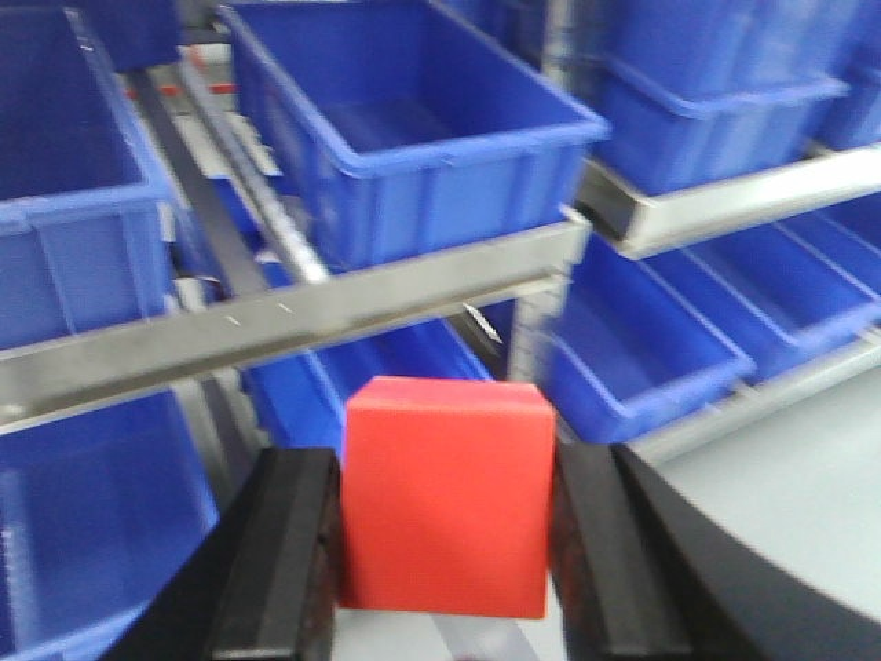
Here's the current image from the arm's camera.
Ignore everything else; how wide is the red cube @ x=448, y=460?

1.3 inches

